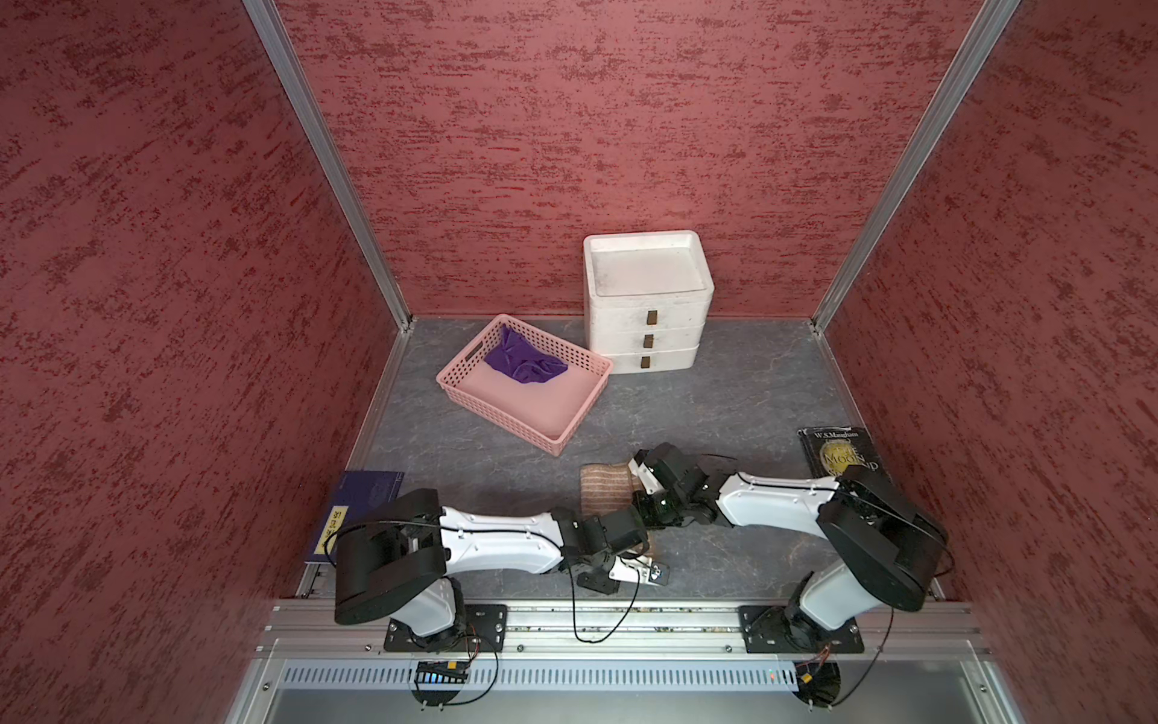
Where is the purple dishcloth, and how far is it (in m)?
(516, 358), 1.100 m
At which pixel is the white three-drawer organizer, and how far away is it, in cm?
(644, 323), 97.7 cm
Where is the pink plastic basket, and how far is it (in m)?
(547, 414), 1.039 m
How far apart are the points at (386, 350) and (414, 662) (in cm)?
76.0
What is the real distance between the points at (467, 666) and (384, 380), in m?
0.72
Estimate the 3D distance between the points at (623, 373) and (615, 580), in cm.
51.3
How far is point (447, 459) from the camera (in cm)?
96.3
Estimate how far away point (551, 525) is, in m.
0.58
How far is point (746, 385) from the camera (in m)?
1.10
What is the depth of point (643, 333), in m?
1.00
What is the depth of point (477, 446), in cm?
98.1
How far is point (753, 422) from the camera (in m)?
1.03
